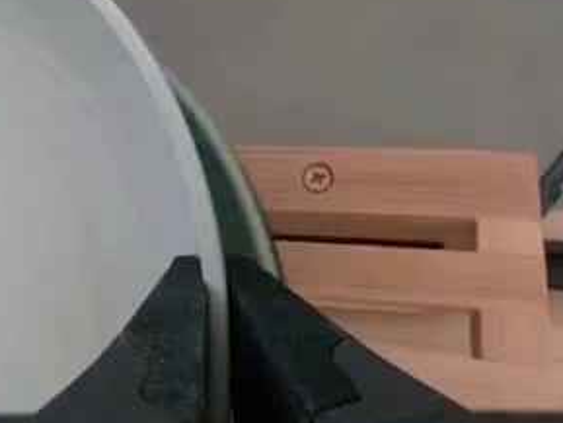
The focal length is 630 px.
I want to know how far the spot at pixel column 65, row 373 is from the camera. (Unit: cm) 13.3 centimeters
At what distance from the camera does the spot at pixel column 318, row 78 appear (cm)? 133.1 centimeters
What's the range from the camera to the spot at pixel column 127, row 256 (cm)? 12.8 centimeters
